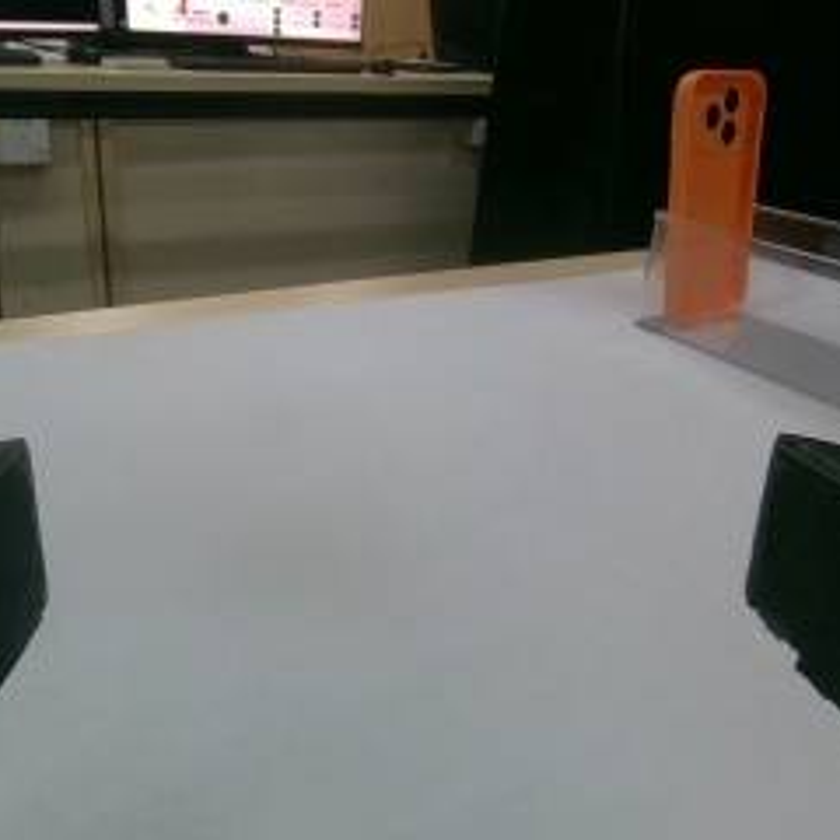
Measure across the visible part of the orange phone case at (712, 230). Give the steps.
Real span ~ 15.7 cm
Edges: (707, 321), (721, 73)
Span in the image = sqrt((721 - 707)**2 + (321 - 73)**2) = 248 px
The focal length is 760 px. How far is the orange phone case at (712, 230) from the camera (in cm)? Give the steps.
Distance = focal length * real span / span in the image = 760 * 15.7 / 248 = 48.1 cm
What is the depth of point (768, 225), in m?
0.491
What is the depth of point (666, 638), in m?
0.240
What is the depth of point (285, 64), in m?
1.672
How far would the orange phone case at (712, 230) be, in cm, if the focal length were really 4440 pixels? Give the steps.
Distance = focal length * real span / span in the image = 4440 * 15.7 / 248 = 281.1 cm
